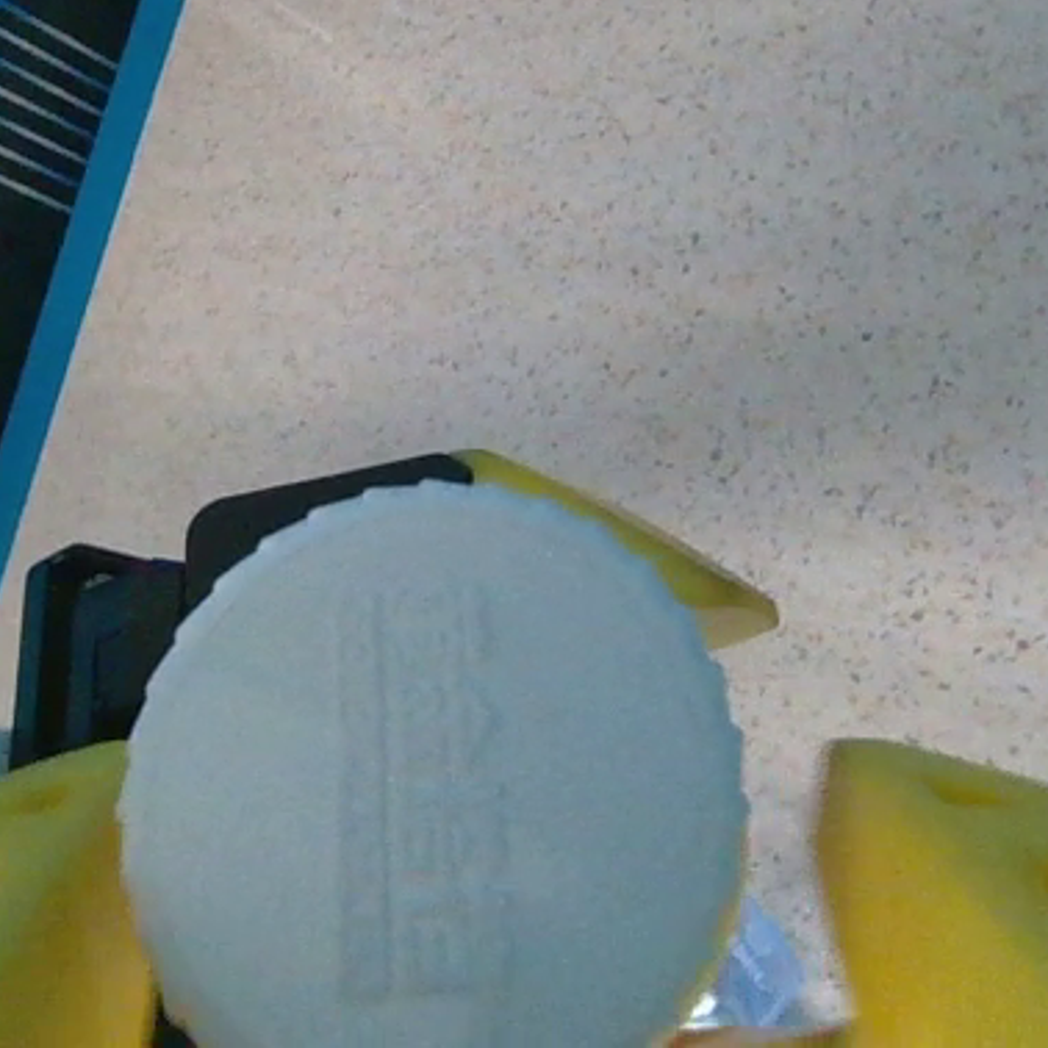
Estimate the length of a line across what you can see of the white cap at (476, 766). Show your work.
Real size ≈ 3.9 cm
Edge pixels: (128, 766), (738, 766)
Apparent size = 738 − 128 = 610 px
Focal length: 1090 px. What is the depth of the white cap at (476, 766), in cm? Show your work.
Distance from the camera = focal length × real size / apparent size = 1090 × 3.9 / 610 = 7.0 cm
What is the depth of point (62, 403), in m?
0.672
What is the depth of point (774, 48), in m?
0.406
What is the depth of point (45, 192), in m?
0.744
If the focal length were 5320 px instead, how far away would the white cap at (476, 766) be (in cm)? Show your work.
Distance from the camera = focal length × real size / apparent size = 5320 × 3.9 / 610 = 34.0 cm
